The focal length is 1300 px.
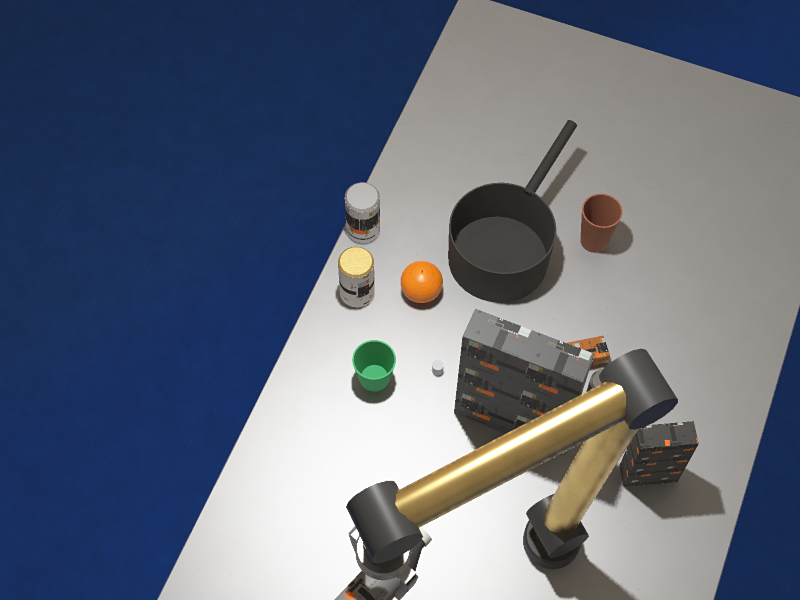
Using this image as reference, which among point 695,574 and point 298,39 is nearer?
point 695,574

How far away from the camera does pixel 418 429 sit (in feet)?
7.667

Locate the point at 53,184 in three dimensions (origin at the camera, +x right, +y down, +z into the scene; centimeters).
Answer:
(-98.5, -32.8, 368.2)

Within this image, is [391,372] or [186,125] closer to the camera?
[391,372]

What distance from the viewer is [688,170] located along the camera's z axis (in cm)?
261.3

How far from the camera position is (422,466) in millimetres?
2303

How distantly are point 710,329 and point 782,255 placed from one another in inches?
8.96

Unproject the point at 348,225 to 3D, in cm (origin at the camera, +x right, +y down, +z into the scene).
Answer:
(-9.9, -14.3, 248.8)

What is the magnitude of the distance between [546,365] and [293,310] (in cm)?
152.8

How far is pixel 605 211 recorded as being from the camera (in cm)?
248.7

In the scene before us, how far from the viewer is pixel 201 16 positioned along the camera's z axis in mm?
3983

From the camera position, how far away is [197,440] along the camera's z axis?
3.311 m

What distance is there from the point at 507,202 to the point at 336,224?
1186mm

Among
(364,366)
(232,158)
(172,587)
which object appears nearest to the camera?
(172,587)

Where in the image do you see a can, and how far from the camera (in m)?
(356, 276), 2.350 m

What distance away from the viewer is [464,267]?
2.403 meters

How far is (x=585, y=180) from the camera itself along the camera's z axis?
2.599 m

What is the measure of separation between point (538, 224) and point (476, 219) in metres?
0.125
